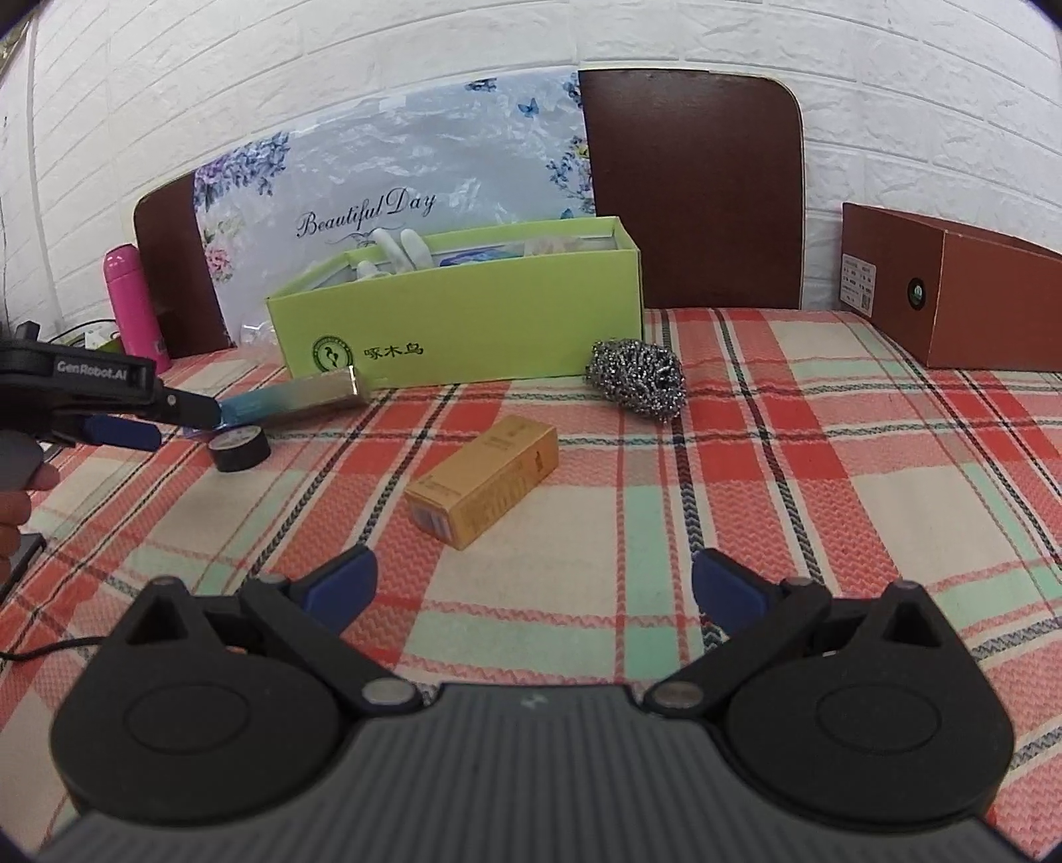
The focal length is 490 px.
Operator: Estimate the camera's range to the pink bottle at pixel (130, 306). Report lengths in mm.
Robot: 488 mm.
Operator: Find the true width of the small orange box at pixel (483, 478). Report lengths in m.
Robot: 0.038 m.
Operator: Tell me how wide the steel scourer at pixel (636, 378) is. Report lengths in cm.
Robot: 4.3 cm.
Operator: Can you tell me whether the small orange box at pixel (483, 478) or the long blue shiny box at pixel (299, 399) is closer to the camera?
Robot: The small orange box.
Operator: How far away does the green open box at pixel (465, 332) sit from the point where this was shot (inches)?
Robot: 13.1 in.
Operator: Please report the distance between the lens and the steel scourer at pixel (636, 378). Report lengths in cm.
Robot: 28.1 cm.
